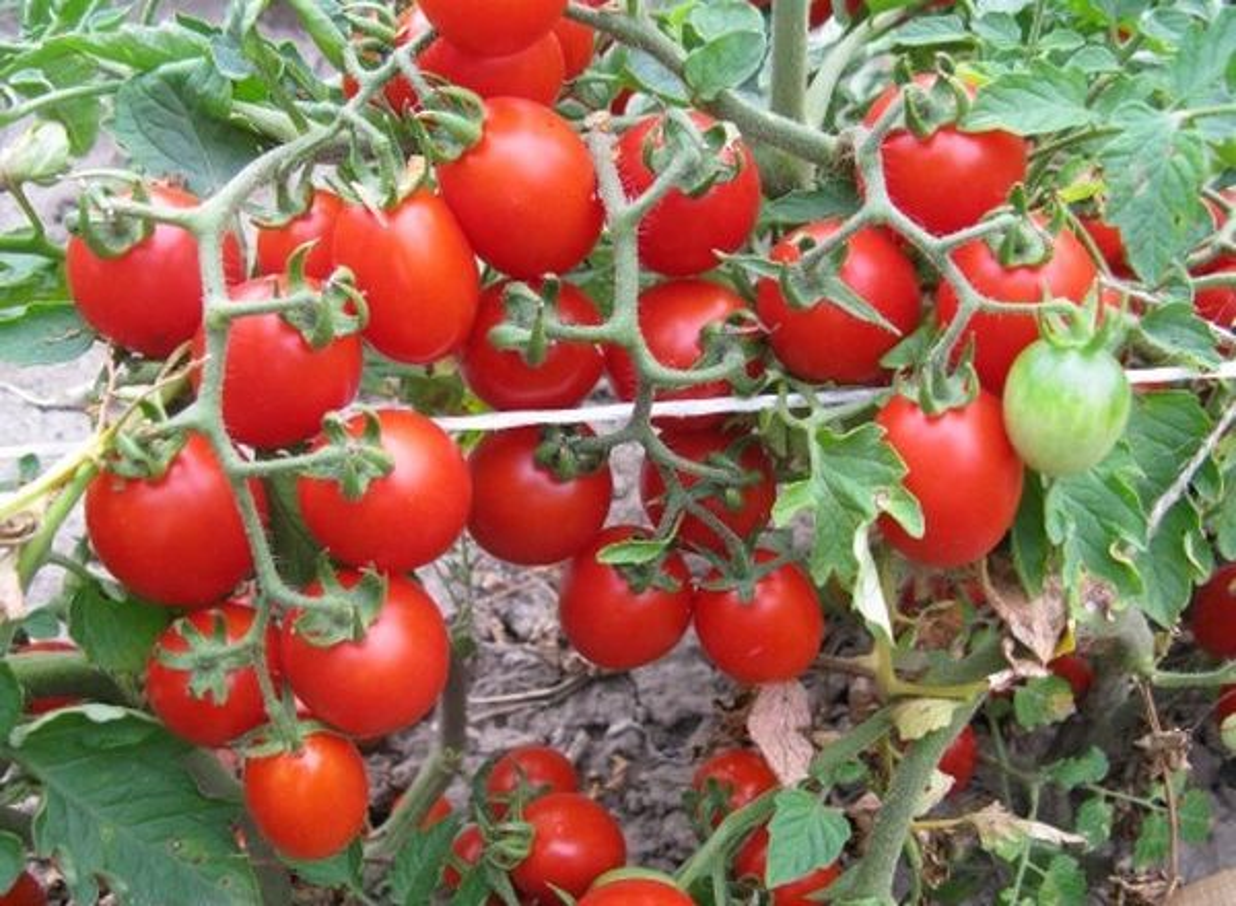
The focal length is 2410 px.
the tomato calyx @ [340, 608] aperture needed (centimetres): 3
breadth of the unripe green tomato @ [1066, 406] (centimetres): 3
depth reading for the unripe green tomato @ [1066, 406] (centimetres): 61
